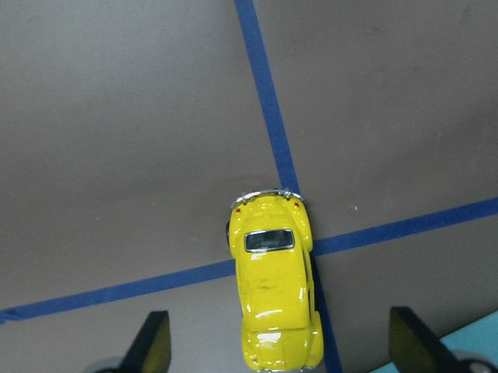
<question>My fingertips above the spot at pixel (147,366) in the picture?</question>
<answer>Yes.</answer>
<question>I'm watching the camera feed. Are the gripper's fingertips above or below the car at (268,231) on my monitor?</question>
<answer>In the photo, the gripper's fingertips are below the car at (268,231).</answer>
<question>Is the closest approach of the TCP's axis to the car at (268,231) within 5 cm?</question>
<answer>yes</answer>
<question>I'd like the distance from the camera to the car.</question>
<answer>About 19.6 cm from the camera.</answer>
